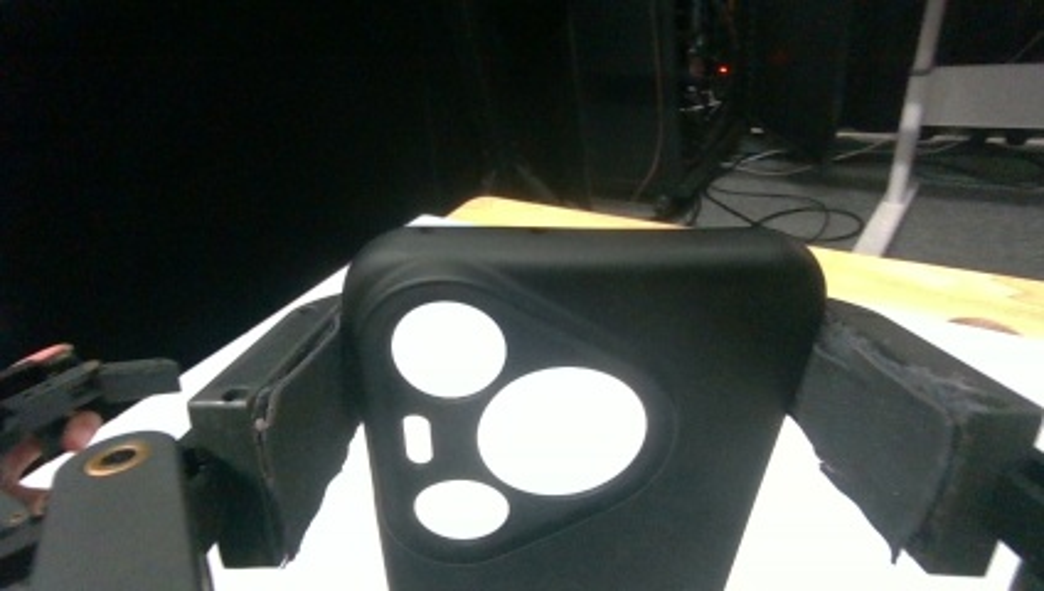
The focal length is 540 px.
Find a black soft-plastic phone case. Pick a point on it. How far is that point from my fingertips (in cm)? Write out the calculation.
Where the fingertips would meet: at (563, 325), depth ≈ 11.2 cm
Black soft-plastic phone case: at (579, 407), depth ≈ 8.6 cm
Forward = object depth - fingertip depth = 8.6 - 11.2 = -2.6 cm
Right of the fingertips ≈ 0.1 cm
Down from the fingertips ≈ 1.2 cm
Distance = √(forward² + right² + down²) = √((-2.6)² + 0.1² + 1.2²) = 2.9 cm
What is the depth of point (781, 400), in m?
0.088
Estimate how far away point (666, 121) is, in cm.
147.1
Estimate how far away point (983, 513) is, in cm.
6.4
